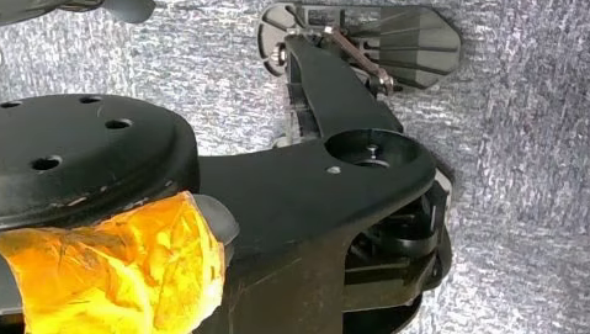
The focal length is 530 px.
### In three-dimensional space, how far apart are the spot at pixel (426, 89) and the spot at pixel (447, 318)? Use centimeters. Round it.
About 32 centimetres, straight-line.

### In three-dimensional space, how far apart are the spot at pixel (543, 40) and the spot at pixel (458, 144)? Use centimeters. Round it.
About 14 centimetres, straight-line.

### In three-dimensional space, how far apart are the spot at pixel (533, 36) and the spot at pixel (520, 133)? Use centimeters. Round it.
About 11 centimetres, straight-line.

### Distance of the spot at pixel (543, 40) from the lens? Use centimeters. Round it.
Close to 56 centimetres.

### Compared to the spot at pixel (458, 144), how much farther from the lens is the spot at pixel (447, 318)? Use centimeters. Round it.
The spot at pixel (447, 318) is farther by 12 centimetres.

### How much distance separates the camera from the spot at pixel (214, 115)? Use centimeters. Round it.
It's 75 centimetres away.

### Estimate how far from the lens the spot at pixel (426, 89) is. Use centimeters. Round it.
Somewhere near 62 centimetres.

